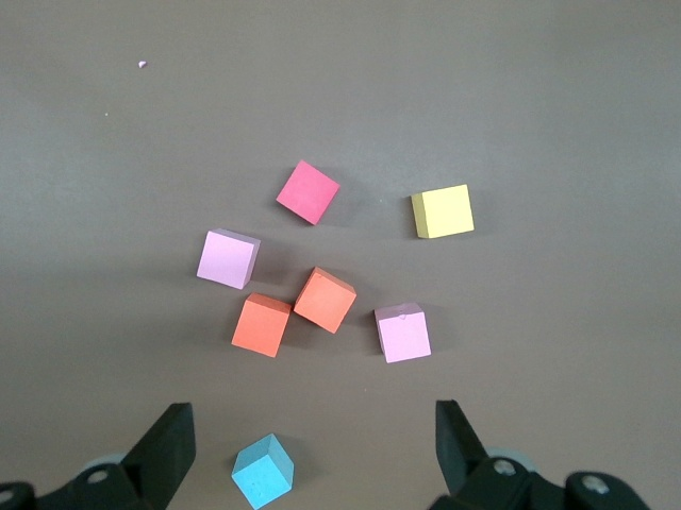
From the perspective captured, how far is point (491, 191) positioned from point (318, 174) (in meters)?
0.247

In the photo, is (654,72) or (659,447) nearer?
(654,72)

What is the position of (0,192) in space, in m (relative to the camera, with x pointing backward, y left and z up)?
(-0.553, 0.465, 0.087)

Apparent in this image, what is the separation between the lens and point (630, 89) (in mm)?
568

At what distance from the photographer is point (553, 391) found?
2.008ft

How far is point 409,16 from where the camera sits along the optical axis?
1.798ft

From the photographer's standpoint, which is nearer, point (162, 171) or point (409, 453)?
point (162, 171)

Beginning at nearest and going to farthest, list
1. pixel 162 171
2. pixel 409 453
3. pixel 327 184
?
1. pixel 327 184
2. pixel 162 171
3. pixel 409 453

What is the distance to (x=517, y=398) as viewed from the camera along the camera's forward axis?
61.1cm

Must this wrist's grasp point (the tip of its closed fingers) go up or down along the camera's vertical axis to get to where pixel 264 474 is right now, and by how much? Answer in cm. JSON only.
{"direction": "down", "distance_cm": 23.3}

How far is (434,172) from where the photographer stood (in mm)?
572

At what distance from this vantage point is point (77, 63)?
0.540 m

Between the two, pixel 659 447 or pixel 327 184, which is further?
pixel 659 447

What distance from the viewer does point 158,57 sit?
543 millimetres

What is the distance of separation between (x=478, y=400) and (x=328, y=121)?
45.8 cm

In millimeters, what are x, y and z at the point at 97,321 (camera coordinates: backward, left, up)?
(-575, 346, -91)

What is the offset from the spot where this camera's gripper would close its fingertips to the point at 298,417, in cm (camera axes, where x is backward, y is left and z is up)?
(-43.9, 5.5, -17.6)

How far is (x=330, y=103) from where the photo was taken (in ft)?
1.828

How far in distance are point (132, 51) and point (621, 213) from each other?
0.713 m

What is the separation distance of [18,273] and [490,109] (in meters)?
0.689

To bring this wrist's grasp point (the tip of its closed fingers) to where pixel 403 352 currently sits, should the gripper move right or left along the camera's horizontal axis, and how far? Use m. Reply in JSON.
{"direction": "right", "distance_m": 0.091}

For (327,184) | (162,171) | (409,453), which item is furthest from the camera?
(409,453)

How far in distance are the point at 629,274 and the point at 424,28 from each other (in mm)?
458

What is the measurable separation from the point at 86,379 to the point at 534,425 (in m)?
0.661

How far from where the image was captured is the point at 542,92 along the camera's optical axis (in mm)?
565

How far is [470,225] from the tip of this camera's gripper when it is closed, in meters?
0.402

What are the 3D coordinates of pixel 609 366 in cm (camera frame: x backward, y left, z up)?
(-61.1, -39.8, -16.4)
